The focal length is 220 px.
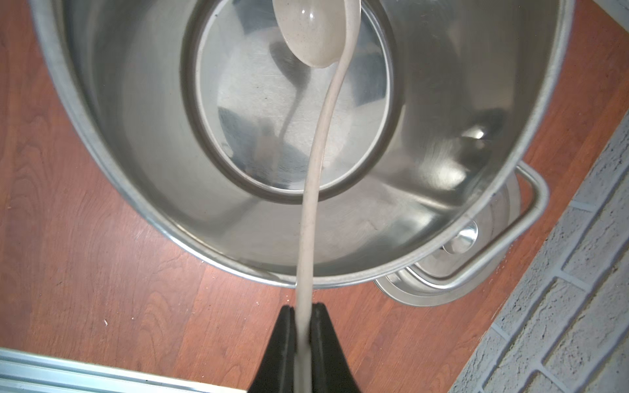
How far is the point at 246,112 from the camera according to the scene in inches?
10.18

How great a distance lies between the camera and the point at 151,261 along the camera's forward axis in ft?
0.96

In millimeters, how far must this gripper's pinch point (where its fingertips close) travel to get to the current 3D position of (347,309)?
301

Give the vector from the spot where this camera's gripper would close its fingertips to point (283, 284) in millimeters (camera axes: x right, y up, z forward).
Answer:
(-15, 1, 37)

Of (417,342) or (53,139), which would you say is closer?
(53,139)

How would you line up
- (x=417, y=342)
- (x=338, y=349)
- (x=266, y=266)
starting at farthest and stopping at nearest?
(x=417, y=342) > (x=266, y=266) > (x=338, y=349)

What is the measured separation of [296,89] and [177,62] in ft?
0.41

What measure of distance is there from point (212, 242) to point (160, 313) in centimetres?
27.4

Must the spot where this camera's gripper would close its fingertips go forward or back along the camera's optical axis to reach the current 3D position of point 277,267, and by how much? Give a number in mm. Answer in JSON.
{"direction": "forward", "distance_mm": 45}

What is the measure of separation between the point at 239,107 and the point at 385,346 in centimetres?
43.4

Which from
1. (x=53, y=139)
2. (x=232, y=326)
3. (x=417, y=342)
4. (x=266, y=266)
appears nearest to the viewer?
(x=266, y=266)

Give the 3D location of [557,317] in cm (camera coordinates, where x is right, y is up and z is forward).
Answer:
(42.7, -19.5, 37.4)

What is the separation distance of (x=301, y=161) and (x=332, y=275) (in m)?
0.17

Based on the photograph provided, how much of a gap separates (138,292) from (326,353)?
34.3 centimetres

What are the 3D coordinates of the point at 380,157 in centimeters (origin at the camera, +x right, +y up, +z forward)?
(9.2, 4.4, 27.6)

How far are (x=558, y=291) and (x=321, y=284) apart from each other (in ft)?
1.66

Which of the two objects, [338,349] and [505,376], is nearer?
[338,349]

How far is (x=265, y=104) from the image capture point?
26.0 centimetres

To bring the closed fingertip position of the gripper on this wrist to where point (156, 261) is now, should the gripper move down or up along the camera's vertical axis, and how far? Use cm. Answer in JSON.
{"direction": "down", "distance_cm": 3.3}

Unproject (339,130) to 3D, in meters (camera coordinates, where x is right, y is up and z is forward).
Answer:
(0.041, 0.076, 0.279)

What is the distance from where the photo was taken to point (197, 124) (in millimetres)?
250

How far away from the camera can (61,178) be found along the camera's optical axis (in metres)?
0.25

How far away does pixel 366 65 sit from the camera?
0.26 metres

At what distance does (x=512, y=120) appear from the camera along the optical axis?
0.14 m

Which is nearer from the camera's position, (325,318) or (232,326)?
(325,318)

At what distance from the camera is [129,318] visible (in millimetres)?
310

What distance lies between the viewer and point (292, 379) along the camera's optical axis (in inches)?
2.56
